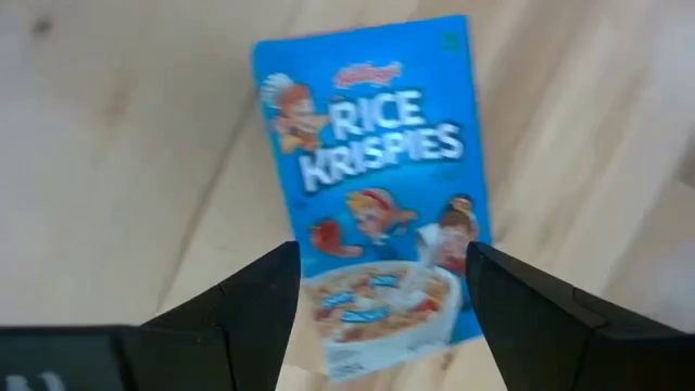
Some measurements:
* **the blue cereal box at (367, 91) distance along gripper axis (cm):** 2
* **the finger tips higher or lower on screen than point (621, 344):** higher
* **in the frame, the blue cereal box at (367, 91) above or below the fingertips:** above
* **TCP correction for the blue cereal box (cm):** left 1 / up 5
